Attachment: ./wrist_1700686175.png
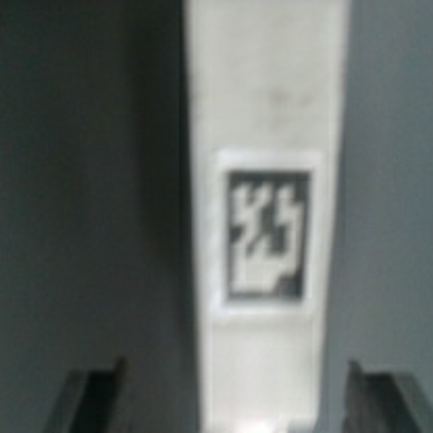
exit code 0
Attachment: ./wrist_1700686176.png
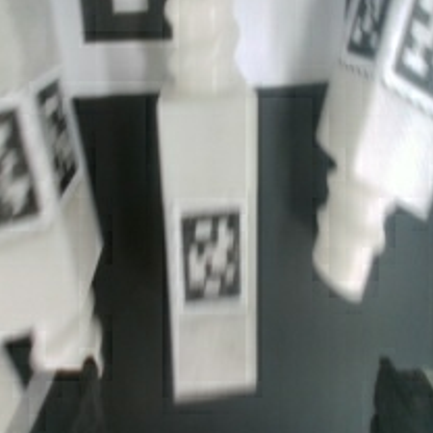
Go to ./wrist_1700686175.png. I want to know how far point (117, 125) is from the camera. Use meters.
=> 0.095
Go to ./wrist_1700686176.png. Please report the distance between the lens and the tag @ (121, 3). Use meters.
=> 0.121
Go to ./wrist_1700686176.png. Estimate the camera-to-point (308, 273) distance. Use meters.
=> 0.153
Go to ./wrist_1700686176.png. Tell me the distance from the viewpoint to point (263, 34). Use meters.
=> 0.128
